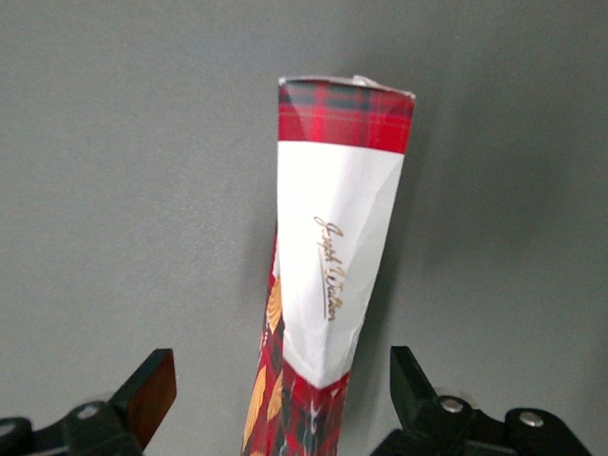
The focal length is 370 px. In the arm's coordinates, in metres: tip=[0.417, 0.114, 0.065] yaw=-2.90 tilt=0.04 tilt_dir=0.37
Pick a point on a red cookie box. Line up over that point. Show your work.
Red cookie box: pixel (332, 257)
Going straight down, the gripper lands at: (279, 350)
Gap right in the image ≈ 0.023 m
Gap up in the image ≈ 0.051 m
Image right, in the arm's axes = (cos(yaw), sin(yaw)) = (cos(-2.90), sin(-2.90)) = (-0.971, -0.239)
Image up, in the arm's axes = (-sin(yaw), cos(yaw)) = (0.239, -0.971)
Move = gap right × image right + gap up × image up = 0.023 × (-0.971, -0.239) + 0.051 × (0.239, -0.971) = (-0.010, -0.055) m
Target = tip + move = (0.417, 0.114) + (-0.010, -0.055) = (0.407, 0.059) m
Length of the move = √((-0.010)² + (-0.055)²) = 0.056 m
Already lined up (within 0.02 m)? 0.056 ≥ 0.02, so no
